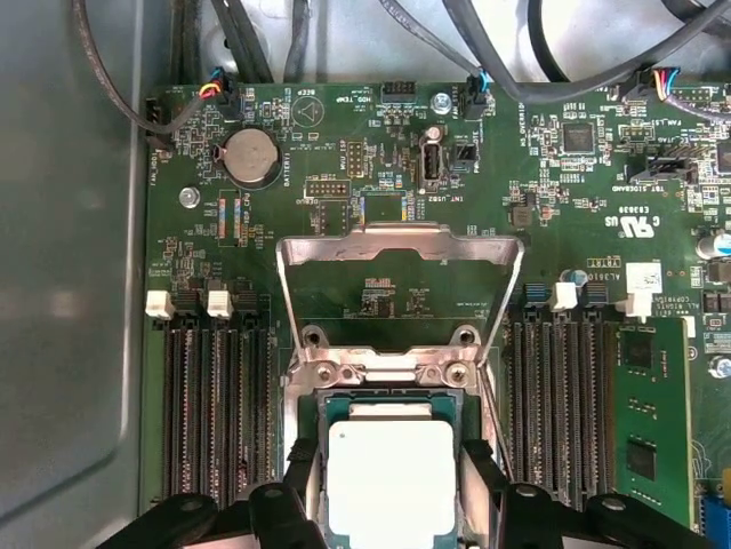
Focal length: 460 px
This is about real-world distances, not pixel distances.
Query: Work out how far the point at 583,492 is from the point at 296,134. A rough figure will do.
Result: 0.17m
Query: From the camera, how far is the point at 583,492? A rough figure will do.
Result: 0.16m
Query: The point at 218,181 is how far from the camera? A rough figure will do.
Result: 0.17m
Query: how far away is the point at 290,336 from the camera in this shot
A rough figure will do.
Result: 0.17m
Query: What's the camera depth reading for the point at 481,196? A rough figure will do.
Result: 0.17m
